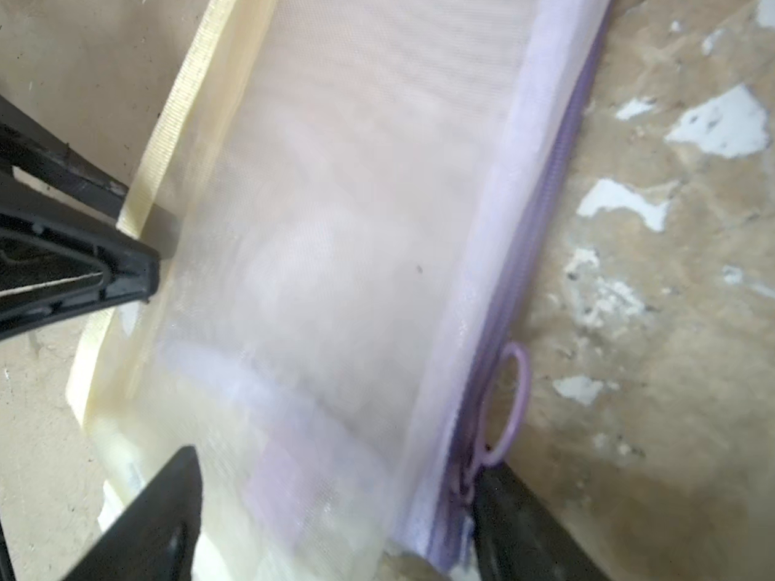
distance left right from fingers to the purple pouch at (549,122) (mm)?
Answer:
Right by 52 mm
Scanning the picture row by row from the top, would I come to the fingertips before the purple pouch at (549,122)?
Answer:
No
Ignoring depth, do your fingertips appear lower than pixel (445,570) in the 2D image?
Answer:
No
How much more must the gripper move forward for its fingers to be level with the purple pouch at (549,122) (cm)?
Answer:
4.0 cm
